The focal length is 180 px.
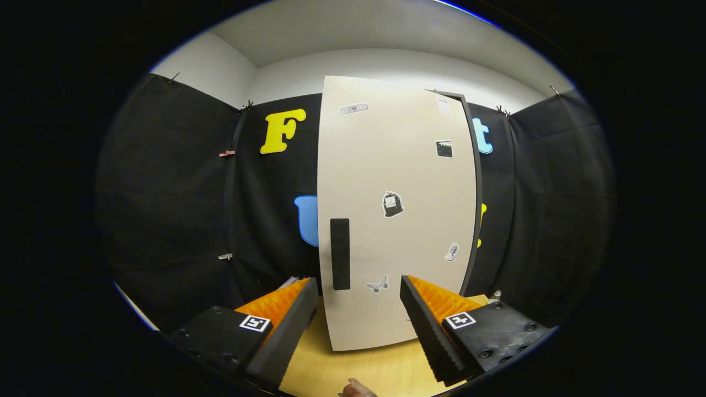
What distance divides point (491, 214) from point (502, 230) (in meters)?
0.15

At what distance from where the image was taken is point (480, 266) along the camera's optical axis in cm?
78.3

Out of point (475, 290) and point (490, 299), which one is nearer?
point (490, 299)

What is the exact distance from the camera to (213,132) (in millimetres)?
653

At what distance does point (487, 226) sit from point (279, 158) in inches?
45.18

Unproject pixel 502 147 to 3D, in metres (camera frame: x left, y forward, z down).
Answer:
(-0.822, 0.727, -0.380)

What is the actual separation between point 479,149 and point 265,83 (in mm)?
1407

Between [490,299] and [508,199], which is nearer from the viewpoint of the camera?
[490,299]

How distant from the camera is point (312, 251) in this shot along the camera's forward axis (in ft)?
2.76

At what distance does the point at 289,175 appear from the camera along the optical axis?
82.5 cm

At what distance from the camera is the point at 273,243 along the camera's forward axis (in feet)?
2.77

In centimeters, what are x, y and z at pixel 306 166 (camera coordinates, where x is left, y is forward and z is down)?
(24.2, 81.6, -21.2)

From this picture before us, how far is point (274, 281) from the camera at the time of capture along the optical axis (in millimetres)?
851

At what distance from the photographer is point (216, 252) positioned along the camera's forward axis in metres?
0.72

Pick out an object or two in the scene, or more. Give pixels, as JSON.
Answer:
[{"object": "cabinet", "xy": [474, 182]}, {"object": "door", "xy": [392, 204]}]

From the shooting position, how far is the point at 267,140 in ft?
2.68

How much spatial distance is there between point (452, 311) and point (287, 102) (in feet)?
3.66
